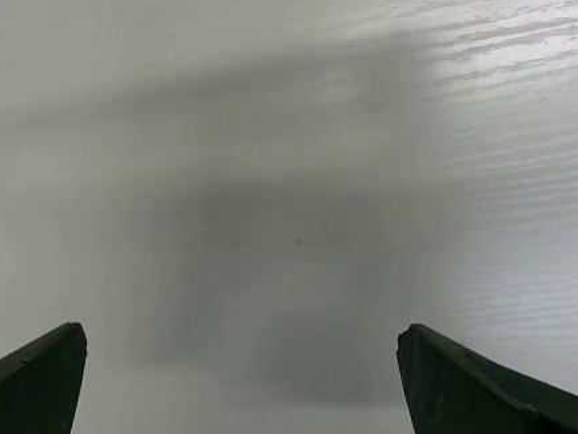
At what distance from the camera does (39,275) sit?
0.785ft

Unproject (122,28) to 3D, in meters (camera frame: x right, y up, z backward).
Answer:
(-0.065, 0.073, -0.206)

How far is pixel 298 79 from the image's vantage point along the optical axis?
199 mm

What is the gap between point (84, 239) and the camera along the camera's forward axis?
230 mm

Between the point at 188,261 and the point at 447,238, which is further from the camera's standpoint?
the point at 188,261

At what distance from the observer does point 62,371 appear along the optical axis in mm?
123

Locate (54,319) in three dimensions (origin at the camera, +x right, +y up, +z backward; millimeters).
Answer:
(-114, -50, -244)

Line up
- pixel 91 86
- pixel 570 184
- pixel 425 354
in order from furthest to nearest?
pixel 91 86
pixel 570 184
pixel 425 354

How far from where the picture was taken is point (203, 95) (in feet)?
0.676

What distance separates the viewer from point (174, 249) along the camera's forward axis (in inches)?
8.78

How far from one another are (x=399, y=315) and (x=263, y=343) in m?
0.059

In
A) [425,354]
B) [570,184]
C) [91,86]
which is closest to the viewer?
[425,354]

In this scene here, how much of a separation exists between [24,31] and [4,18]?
0.010 meters

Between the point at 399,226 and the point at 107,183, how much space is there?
123 millimetres

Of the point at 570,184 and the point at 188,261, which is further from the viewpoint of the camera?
the point at 188,261

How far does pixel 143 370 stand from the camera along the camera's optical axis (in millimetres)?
240

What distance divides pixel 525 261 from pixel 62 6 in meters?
0.204

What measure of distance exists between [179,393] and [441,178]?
151 mm

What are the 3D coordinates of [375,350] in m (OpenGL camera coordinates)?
(0.036, -0.055, -0.217)

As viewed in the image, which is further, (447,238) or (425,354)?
(447,238)

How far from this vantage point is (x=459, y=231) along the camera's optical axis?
0.200 m

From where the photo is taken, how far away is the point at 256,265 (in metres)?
0.218

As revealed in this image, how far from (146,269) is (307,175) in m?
0.083
